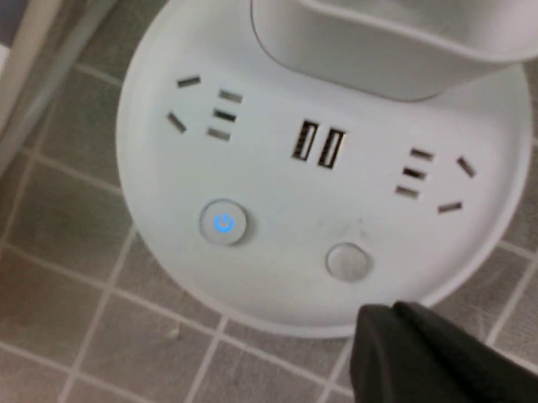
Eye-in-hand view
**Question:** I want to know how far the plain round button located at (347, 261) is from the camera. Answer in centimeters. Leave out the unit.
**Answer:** 17

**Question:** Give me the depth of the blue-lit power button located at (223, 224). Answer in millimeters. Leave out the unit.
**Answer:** 169

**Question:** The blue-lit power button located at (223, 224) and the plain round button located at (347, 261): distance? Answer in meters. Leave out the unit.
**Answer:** 0.04

